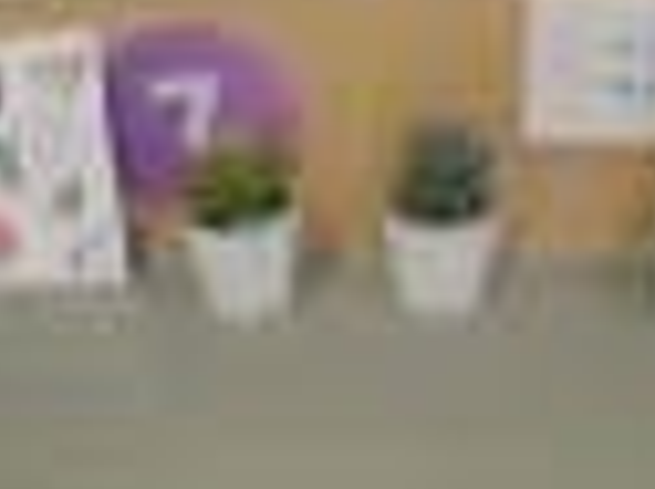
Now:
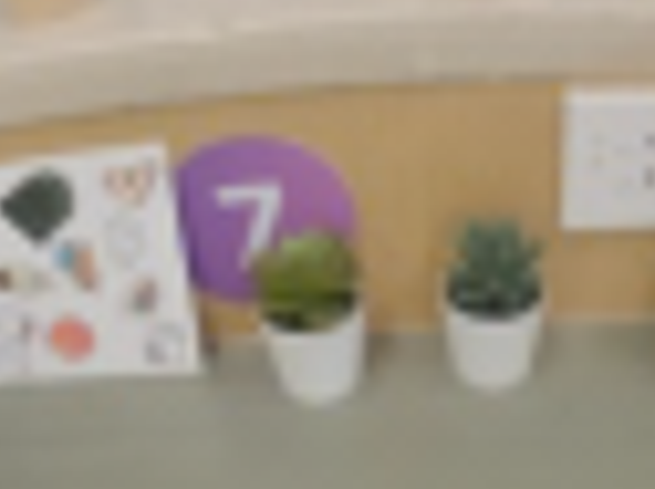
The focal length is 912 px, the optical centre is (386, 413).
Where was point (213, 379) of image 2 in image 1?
[138, 291]
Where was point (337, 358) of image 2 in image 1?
[267, 270]
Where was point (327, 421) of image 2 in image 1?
[253, 339]
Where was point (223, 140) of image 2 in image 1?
[156, 28]
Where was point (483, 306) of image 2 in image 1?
[426, 213]
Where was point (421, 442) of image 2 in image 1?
[350, 364]
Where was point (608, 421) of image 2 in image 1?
[563, 354]
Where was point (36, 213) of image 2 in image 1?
out of view
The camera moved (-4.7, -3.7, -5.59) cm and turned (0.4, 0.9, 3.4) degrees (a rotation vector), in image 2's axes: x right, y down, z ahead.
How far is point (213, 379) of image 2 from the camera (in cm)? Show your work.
In image 1: (138, 291)
Lens distortion: too large to triangulate
Depth ~ 56.9 cm
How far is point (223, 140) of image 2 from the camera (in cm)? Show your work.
In image 1: (156, 28)
Lens distortion: too large to triangulate
Depth ~ 49.1 cm
